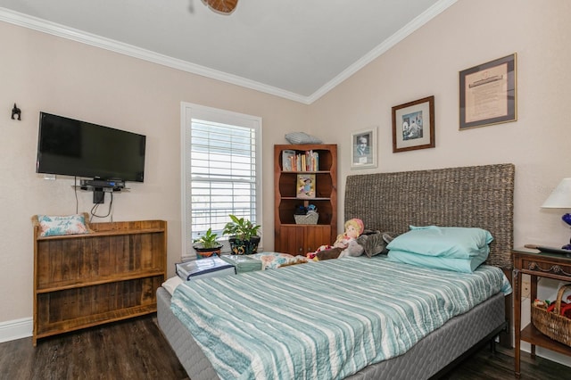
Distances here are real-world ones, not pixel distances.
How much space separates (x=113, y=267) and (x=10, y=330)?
2.74ft

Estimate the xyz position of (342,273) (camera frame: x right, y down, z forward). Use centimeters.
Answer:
(41, 60, 206)

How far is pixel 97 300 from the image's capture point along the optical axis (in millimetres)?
2641

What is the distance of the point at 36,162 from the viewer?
7.97ft

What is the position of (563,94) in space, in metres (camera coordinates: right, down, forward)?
(1.97, -0.68, 2.02)

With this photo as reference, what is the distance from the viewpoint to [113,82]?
2812mm

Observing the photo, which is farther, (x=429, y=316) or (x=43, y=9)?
(x=43, y=9)

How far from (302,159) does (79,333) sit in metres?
2.90

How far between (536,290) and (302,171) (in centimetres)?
250

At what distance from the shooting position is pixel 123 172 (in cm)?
270

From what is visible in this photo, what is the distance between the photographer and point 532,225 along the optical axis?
2172 millimetres

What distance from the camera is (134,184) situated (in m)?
2.87

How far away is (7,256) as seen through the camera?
2336 millimetres

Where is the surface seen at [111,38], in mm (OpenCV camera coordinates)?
(-1672, -1457, 2746)

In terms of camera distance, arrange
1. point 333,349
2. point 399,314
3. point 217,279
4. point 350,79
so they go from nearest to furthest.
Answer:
point 333,349, point 399,314, point 217,279, point 350,79

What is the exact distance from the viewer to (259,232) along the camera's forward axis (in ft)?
12.3

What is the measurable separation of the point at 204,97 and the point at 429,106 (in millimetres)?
2458

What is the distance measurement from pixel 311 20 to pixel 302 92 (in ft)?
4.72

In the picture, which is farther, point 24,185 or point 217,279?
point 24,185

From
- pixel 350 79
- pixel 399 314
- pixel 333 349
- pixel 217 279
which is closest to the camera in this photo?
pixel 333 349

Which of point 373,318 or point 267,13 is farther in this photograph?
point 267,13

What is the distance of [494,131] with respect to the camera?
2.37 meters

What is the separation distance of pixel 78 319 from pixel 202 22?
2869 millimetres
